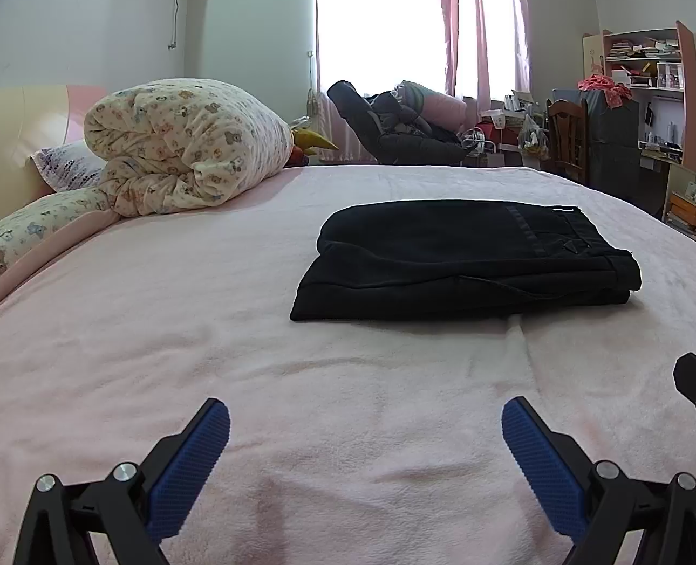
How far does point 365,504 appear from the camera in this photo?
0.12 meters

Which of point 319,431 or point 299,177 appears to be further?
point 299,177

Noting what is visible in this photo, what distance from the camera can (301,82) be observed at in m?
2.10

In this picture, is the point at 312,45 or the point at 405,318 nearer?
the point at 405,318

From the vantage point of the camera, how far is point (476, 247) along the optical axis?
312 mm

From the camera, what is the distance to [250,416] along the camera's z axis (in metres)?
0.17

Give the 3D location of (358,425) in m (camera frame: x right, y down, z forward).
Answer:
(0.005, 0.076, 0.167)

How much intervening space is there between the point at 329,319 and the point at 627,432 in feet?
0.76

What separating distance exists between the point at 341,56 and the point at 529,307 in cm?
241.6

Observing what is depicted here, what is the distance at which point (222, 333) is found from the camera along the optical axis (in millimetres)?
253

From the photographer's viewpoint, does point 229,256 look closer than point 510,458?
No

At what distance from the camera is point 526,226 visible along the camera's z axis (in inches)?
13.42

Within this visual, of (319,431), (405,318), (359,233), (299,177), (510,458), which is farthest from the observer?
(299,177)

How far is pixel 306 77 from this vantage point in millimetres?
2086

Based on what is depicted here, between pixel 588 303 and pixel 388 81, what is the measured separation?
232.6cm

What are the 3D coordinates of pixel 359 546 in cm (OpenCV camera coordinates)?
(0.3, 10.7, 10.3)

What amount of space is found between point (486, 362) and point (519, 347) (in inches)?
1.30

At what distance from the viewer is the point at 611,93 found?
116.3 cm

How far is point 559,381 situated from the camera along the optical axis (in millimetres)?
180

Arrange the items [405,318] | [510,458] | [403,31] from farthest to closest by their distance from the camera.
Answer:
[403,31] > [405,318] > [510,458]

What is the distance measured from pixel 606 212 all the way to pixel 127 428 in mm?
947

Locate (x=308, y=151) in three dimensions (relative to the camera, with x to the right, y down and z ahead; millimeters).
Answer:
(-263, -853, 2039)

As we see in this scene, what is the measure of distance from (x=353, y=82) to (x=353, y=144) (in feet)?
1.57
